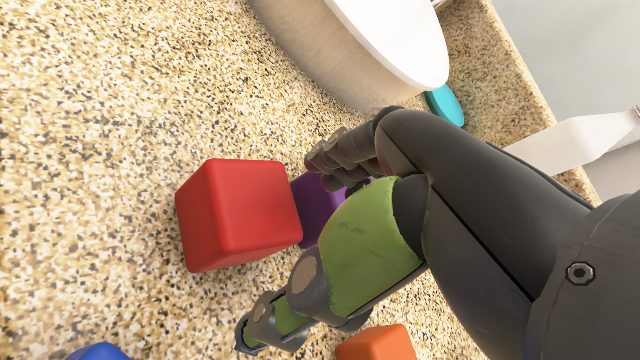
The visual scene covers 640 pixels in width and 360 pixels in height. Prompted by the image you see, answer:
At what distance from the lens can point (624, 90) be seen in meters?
0.88

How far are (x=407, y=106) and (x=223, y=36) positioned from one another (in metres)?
0.34

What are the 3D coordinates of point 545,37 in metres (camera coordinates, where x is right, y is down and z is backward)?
(0.687, -0.434, -1.003)

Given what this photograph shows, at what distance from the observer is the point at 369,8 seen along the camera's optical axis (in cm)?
37.9

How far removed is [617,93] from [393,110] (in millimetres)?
1104

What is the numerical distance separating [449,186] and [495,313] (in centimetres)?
2.9

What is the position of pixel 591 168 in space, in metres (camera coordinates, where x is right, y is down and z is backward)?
(0.814, -0.034, -0.988)

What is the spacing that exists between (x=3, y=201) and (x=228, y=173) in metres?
0.11

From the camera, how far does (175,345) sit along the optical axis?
19.7cm

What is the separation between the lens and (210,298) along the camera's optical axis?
0.22 meters

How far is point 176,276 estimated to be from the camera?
21.2 centimetres

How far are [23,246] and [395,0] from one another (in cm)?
47.7

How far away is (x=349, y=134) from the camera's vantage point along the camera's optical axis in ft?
0.52

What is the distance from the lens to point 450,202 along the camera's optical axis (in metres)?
0.08

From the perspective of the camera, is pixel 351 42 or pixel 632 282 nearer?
pixel 632 282

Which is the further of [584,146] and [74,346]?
[584,146]

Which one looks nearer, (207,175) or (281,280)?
(207,175)

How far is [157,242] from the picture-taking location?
0.21 meters

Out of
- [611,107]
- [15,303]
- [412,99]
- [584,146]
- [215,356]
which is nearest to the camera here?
[15,303]

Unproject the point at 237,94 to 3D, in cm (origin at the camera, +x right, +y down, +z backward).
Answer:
(-7.8, -8.1, -31.2)

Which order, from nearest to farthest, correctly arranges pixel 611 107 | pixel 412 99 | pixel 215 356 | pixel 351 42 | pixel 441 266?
pixel 441 266, pixel 215 356, pixel 351 42, pixel 412 99, pixel 611 107

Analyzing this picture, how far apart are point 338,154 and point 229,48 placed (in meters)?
0.22

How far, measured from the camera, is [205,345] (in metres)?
0.21
